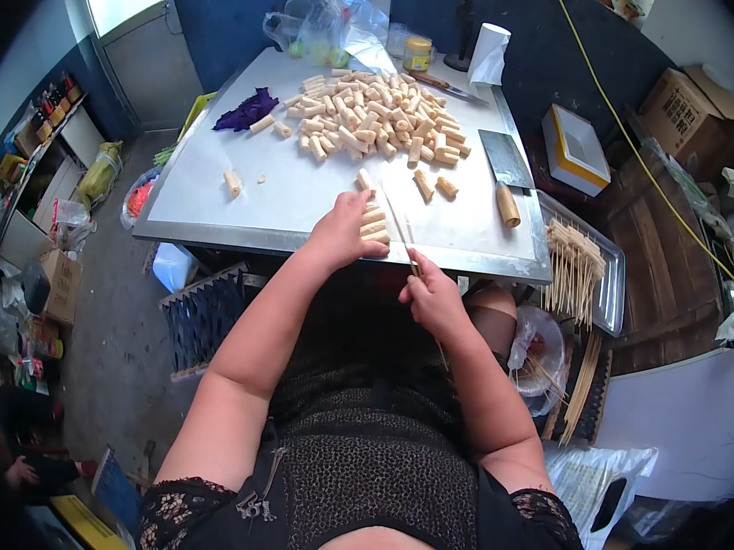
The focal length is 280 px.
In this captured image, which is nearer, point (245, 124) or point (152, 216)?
point (152, 216)

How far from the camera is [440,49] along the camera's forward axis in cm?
68.7

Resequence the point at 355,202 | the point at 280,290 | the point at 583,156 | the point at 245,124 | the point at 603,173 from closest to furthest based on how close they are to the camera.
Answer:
the point at 280,290
the point at 355,202
the point at 245,124
the point at 603,173
the point at 583,156

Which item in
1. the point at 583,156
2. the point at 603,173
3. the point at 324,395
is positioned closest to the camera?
the point at 324,395

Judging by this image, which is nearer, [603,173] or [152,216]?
[152,216]

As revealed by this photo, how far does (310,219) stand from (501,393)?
402mm

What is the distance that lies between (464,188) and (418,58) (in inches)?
17.33

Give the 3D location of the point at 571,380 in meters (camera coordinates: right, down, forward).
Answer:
(0.585, 0.312, 0.614)

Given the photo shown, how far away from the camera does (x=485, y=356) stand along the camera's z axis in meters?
0.322

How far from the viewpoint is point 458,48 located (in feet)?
2.180

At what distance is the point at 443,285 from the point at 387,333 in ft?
2.331

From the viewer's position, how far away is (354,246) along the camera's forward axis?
0.386 meters

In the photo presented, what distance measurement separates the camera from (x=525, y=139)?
86.4 cm

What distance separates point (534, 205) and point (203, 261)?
0.881m

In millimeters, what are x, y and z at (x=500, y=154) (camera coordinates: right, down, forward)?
(295, -269, 535)

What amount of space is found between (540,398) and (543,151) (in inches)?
34.41

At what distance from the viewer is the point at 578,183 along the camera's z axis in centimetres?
77.1

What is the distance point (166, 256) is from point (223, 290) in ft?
0.890

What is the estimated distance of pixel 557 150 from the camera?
0.770 metres

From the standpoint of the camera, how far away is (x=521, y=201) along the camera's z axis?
496 millimetres

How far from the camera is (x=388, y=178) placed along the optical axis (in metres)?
0.509

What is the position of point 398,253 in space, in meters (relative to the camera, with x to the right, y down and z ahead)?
(0.051, -0.035, 0.458)
